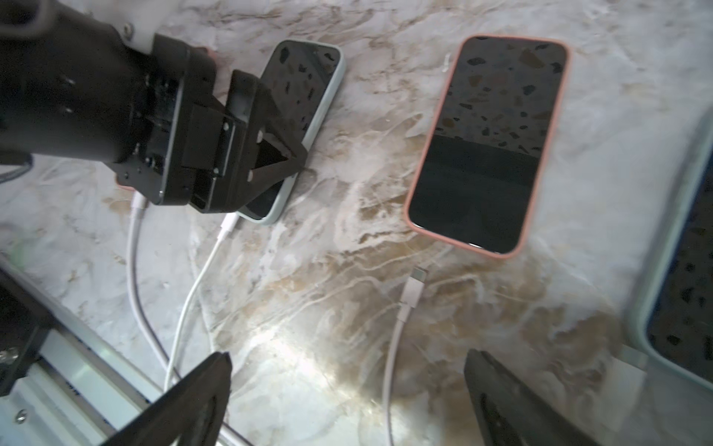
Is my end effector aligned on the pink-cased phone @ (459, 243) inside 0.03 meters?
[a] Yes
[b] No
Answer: [b]
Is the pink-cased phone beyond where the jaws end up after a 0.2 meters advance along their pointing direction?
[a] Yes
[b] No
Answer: [b]
